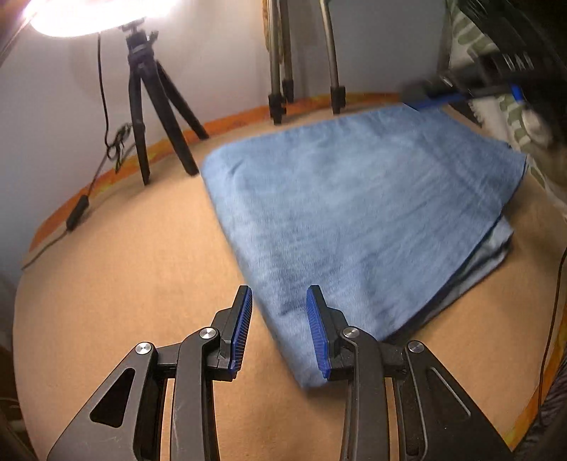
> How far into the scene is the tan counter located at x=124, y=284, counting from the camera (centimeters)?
Approximately 19.2 centimeters
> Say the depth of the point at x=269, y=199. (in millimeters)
Approximately 205 millimeters
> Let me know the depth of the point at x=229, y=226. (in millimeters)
Approximately 195 millimeters
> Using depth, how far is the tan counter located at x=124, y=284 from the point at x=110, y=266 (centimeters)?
Approximately 4.4 centimeters
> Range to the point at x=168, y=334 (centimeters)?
Approximately 15.9 centimeters
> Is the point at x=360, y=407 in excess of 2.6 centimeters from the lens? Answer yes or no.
Yes
